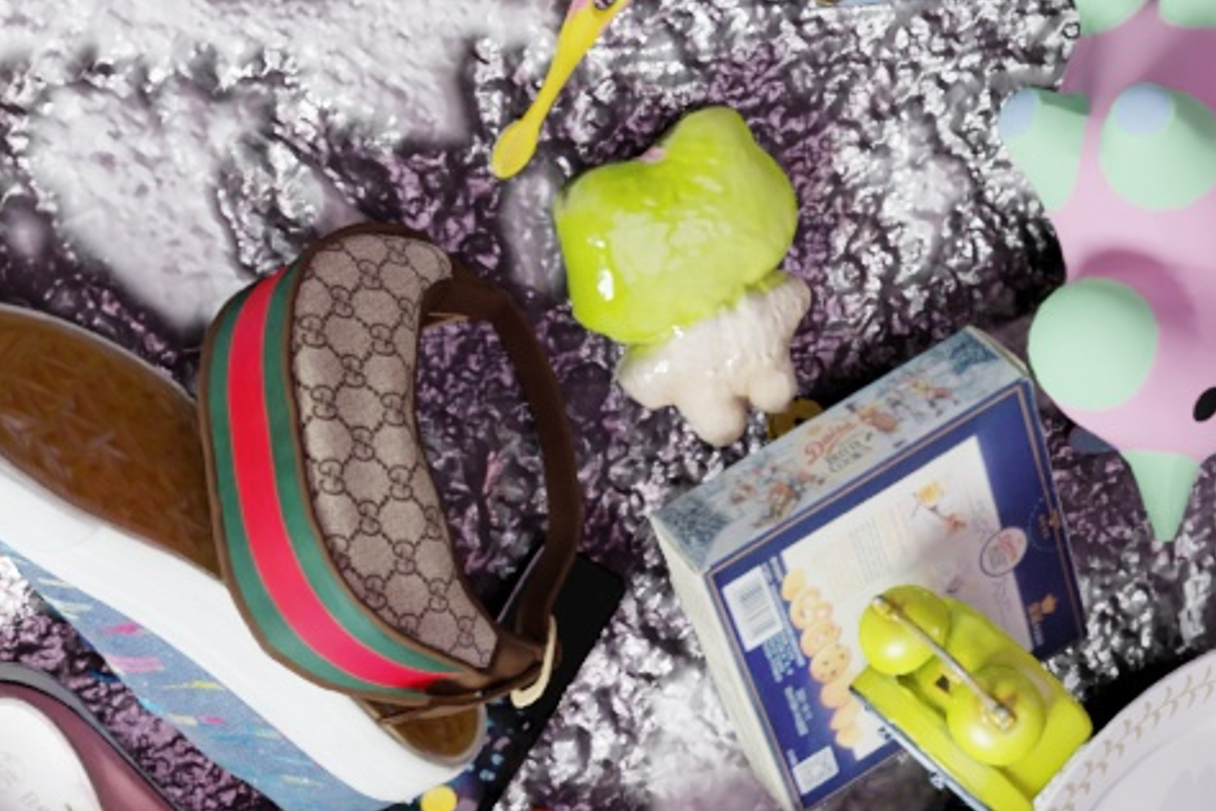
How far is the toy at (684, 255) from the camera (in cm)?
85.2
